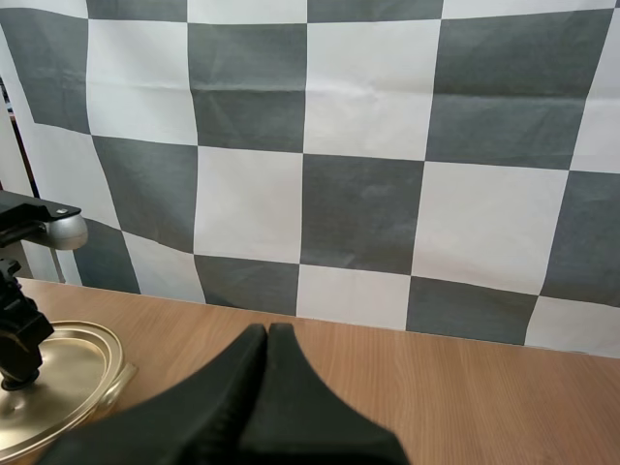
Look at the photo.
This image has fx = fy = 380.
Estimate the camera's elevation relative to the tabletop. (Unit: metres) The camera is at 0.34 meters.
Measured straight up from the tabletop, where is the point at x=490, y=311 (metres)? Its height is 0.05 meters.
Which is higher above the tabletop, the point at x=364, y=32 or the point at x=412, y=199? It's the point at x=364, y=32.
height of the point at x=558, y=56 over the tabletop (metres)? Its height is 0.35 meters.
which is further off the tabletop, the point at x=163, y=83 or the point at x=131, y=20 It's the point at x=131, y=20.
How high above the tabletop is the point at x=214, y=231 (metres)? Its height is 0.11 meters.
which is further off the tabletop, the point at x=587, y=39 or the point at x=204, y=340 It's the point at x=587, y=39.
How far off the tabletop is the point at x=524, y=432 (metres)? It's 0.00 meters up.
